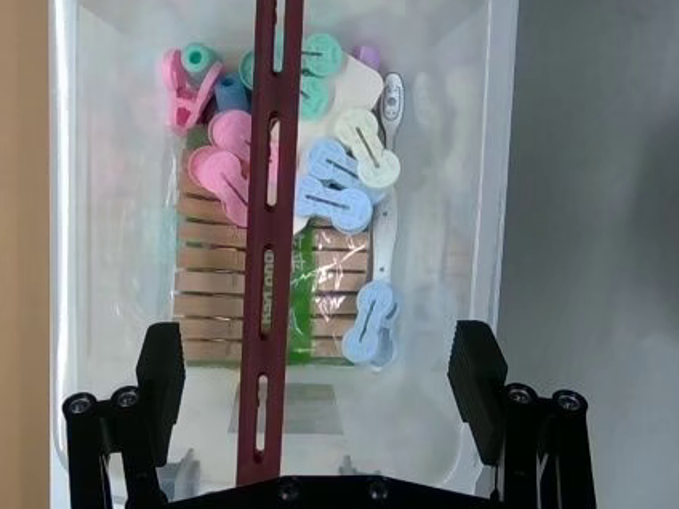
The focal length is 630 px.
pixel <666, 344> vs pixel <184, 31>, which is further away
Use a full sentence. -> Checking pixel <666, 344> against pixel <184, 31>, the farther from the camera turns out to be pixel <666, 344>.
If I'm looking through this camera, how far away is pixel <405, 263>? Give it in millimeters. Use a full sentence. -> Looking through the camera, pixel <405, 263> is about 403 millimetres away.
Find the distance between pixel <314, 194> and the camera. Give it in millimeters. Use a full sentence. -> In camera coordinates, pixel <314, 194> has a depth of 366 millimetres.
What distance is pixel <559, 308> from the camera at? Give it in millimeters. Use a full sentence. -> Pixel <559, 308> has a depth from the camera of 1067 millimetres.
How far away from the viewer does pixel <192, 130> sit? Give it in millimeters. Use a full sentence. -> Pixel <192, 130> sits 378 millimetres from the camera.
What's the distance to pixel <332, 127> from the camera position? Give it in millimeters. Use a full sentence. -> From the lens, pixel <332, 127> is about 373 millimetres away.
